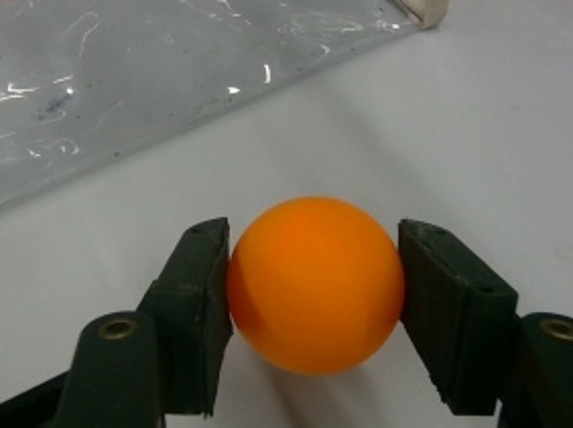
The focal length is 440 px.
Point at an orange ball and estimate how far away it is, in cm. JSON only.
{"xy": [315, 272], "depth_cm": 7.6}
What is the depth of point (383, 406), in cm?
12.3
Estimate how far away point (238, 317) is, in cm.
8.5
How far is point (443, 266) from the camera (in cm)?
7.7
